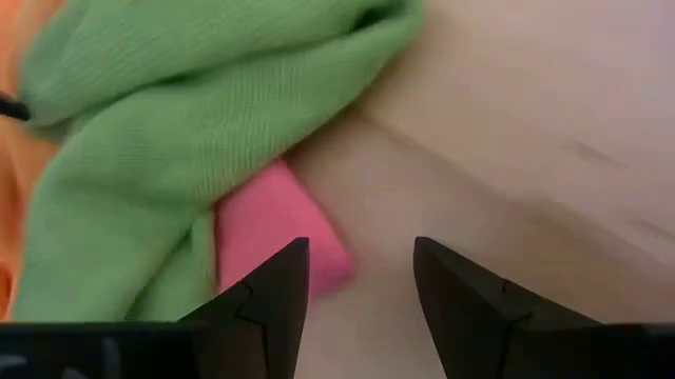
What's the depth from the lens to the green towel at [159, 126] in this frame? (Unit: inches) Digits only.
4.6

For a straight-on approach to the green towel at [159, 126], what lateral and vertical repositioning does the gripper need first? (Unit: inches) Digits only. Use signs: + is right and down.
[-2.8, -1.4]

